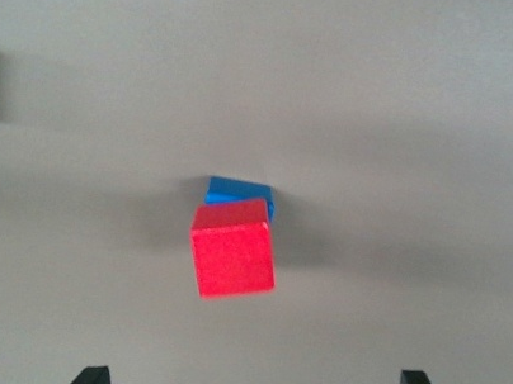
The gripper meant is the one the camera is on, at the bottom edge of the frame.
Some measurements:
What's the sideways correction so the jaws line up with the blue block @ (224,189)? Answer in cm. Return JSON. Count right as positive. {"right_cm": -4.1}
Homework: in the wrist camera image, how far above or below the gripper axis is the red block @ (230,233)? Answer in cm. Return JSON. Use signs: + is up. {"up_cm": 2.2}
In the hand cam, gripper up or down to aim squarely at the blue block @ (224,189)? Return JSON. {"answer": "up"}
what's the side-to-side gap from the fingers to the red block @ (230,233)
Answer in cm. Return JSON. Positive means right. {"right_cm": -2.9}
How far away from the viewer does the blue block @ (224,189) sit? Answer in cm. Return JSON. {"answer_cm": 37.8}
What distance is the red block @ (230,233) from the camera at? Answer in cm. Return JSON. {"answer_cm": 31.9}
